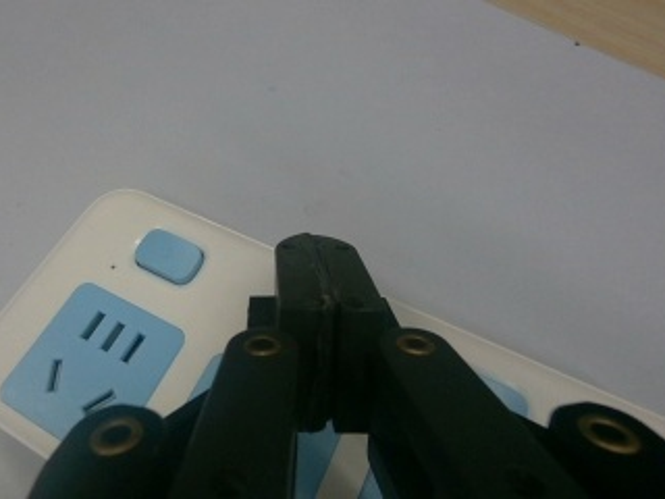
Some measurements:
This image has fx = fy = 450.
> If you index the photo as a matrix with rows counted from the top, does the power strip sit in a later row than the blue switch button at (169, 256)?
yes
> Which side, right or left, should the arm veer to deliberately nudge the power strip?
left
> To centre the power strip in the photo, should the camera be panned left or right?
left
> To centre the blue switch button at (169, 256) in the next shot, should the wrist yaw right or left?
left
